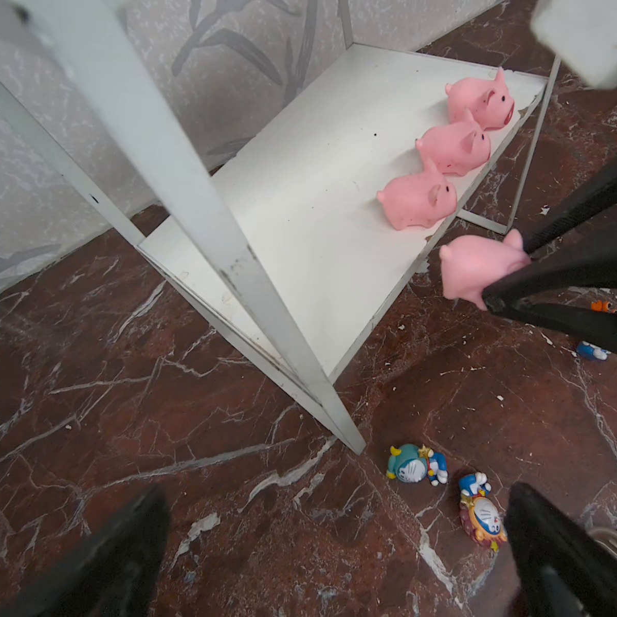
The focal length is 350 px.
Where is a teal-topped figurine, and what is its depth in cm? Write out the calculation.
Pixel: (416, 464)
Endpoints: (388, 460), (446, 467)
Apparent size = √((446 − 388)² + (467 − 460)²) = 58 px
Actual size ≈ 4.9 cm
Distance = focal length × actual size / apparent size = 350 × 4.9 / 58 = 29.6 cm
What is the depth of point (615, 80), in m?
0.09
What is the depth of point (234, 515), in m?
0.32
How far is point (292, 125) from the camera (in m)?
0.32
